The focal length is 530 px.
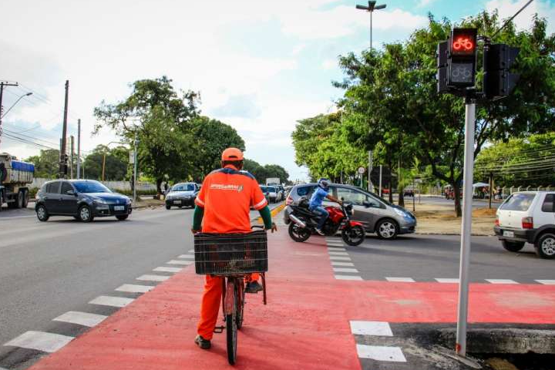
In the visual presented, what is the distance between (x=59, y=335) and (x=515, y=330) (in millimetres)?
4587

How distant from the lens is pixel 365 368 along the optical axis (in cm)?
442

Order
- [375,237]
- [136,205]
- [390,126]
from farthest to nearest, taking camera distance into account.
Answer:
[136,205] → [390,126] → [375,237]

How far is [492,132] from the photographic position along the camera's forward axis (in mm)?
22692

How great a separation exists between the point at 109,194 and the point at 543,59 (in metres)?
17.7

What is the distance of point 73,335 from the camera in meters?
5.16

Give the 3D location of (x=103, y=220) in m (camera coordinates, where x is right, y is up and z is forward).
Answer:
(-7.02, -1.45, 21.19)

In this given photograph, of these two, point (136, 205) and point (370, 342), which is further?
point (136, 205)

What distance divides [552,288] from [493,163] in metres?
67.0

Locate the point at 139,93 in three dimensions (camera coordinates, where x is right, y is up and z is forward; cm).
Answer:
(-1579, 1048, 6029)

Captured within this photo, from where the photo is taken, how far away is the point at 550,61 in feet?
68.9

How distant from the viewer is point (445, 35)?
21697mm

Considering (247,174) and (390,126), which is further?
(390,126)

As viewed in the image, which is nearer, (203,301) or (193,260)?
(203,301)

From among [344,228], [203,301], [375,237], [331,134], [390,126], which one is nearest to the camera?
[203,301]

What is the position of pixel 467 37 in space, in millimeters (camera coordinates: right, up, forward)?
(1775, 1379, 4935)

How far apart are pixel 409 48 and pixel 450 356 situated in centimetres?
2060

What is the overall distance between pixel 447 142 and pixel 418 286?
62.2 feet

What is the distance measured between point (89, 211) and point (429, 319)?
16.8 meters

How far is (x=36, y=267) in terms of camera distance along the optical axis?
9.27 meters

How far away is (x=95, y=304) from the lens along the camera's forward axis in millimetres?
6510

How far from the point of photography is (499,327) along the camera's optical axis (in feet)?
18.2

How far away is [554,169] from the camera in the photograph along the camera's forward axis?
6451 cm
